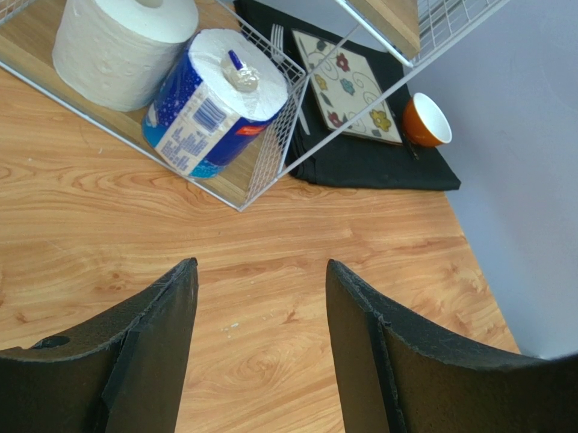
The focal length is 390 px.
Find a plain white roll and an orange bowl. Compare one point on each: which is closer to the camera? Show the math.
Plain white roll: pixel (116, 46), depth ≈ 33.2 cm
Orange bowl: pixel (425, 120), depth ≈ 77.2 cm
Compare the depths: 33.2 < 77.2
Closer: plain white roll
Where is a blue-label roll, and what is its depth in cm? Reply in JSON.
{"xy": [220, 100], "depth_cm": 33.1}
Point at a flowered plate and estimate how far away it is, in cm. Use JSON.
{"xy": [347, 85], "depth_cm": 71.1}
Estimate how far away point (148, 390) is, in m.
0.084
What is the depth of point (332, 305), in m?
0.132
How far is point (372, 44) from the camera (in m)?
0.874
